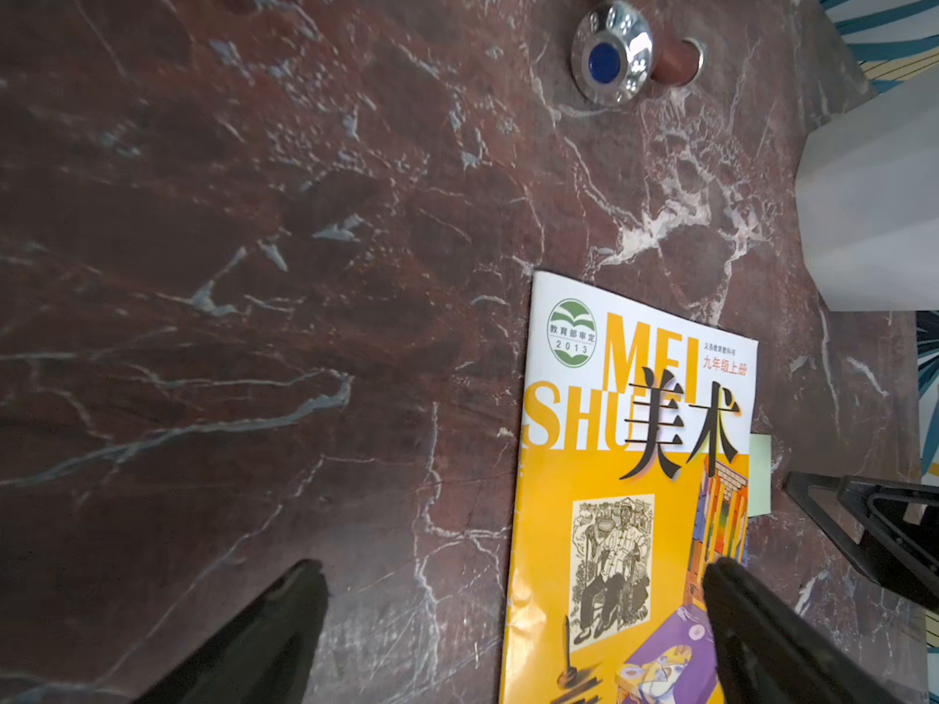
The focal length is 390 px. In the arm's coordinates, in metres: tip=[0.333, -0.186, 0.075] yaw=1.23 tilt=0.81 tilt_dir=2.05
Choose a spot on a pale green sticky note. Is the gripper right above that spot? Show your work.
Pale green sticky note: pixel (759, 441)
Going straight down, the gripper lands at: (419, 511)
Offset right in the picture ≈ 0.249 m
Offset up in the picture ≈ 0.004 m
Picture right, in the arm's axes = (cos(yaw), sin(yaw)) = (cos(1.23), sin(1.23)) = (0.334, 0.942)
Picture up, in the arm's axes = (-sin(yaw), cos(yaw)) = (-0.942, 0.334)
Move = offset right * picture right + offset up * picture up = 0.249 * (0.334, 0.942) + 0.004 * (-0.942, 0.334) = (0.079, 0.236) m
Goal = tip + move = (0.333, -0.186) + (0.079, 0.236) = (0.412, 0.050) m
Length of the move = sqrt(0.079^2 + 0.236^2) = 0.249 m
Lined up (within 0.02 m)? 0.249 >= 0.02, so no
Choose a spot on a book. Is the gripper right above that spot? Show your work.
Book: pixel (638, 389)
Going straight down, the gripper lands at: (419, 511)
Offset right in the picture ≈ 0.118 m
Offset up in the picture ≈ 0.040 m
Picture right, in the arm's axes = (cos(yaw), sin(yaw)) = (cos(1.23), sin(1.23)) = (0.334, 0.942)
Picture up, in the arm's axes = (-sin(yaw), cos(yaw)) = (-0.942, 0.334)
Move = offset right * picture right + offset up * picture up = 0.118 * (0.334, 0.942) + 0.040 * (-0.942, 0.334) = (0.002, 0.125) m
Goal = tip + move = (0.333, -0.186) + (0.002, 0.125) = (0.335, -0.061) m
Length of the move = sqrt(0.002^2 + 0.125^2) = 0.125 m
Lined up (within 0.02 m)? 0.125 >= 0.02, so no
